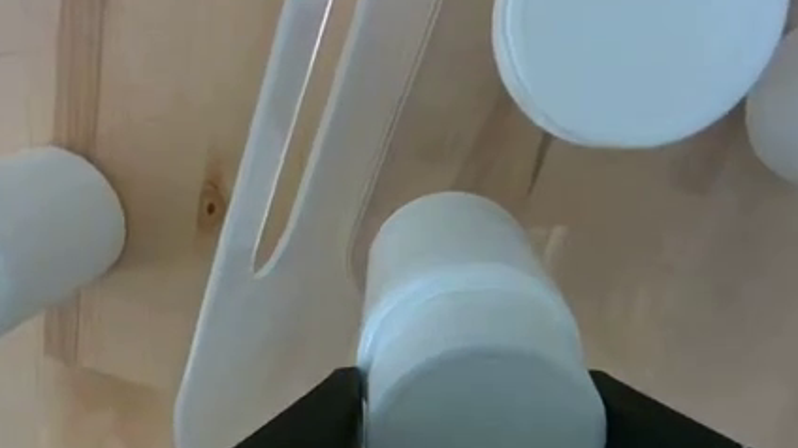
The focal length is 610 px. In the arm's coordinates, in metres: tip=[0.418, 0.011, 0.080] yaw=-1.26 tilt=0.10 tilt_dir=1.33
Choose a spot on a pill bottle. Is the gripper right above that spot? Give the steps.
Pill bottle: at (471, 392)
Spot straight below the gripper: (471, 397)
Offset right in the picture ≈ 0.000 m
Offset up in the picture ≈ 0.010 m
Picture right, in the arm's axes = (cos(yaw), sin(yaw)) = (cos(-1.26), sin(-1.26)) = (0.306, -0.952)
Picture up, in the arm's axes = (-sin(yaw), cos(yaw)) = (0.952, 0.306)
Move = offset right × picture right + offset up × picture up = 0.000 × (0.306, -0.952) + 0.010 × (0.952, 0.306) = (0.010, 0.003) m
Target = tip + move = (0.418, 0.011) + (0.010, 0.003) = (0.428, 0.014) m
Length of the move = √(0.010² + 0.003²) = 0.010 m
Lined up (within 0.02 m)? 0.010 < 0.02, so yes
